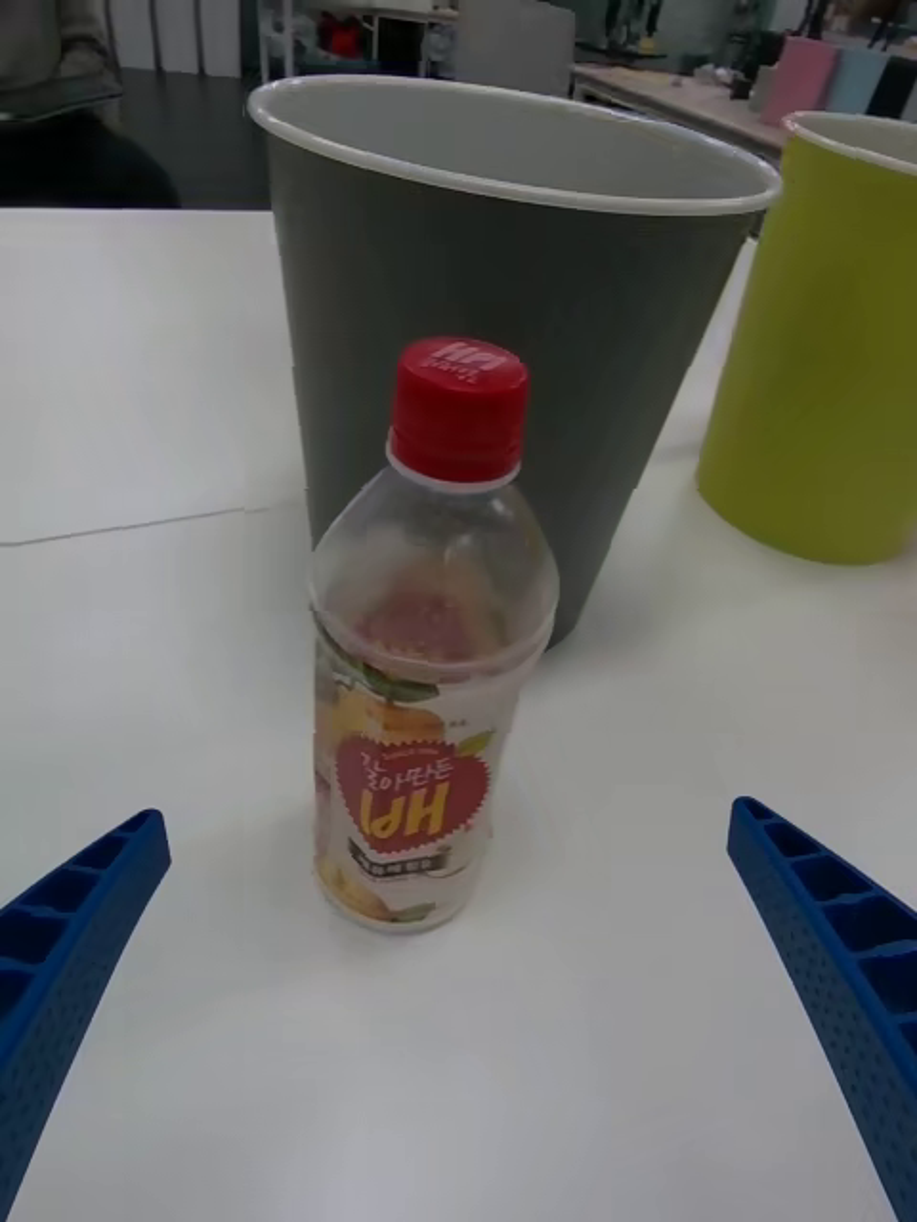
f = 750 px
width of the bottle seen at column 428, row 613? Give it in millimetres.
roughly 63 mm
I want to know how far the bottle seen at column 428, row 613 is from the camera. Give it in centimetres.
About 18.6 cm from the camera.
